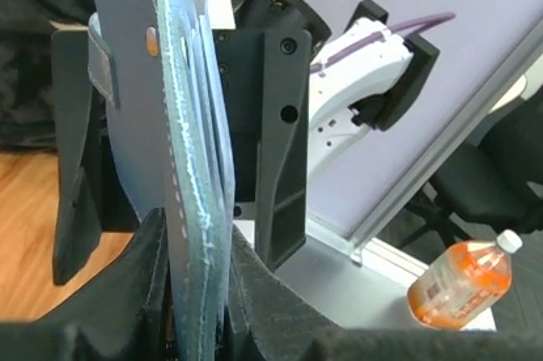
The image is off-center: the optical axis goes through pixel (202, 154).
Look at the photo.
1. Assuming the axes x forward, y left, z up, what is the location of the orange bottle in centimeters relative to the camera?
[86.1, -40.1, -19.7]
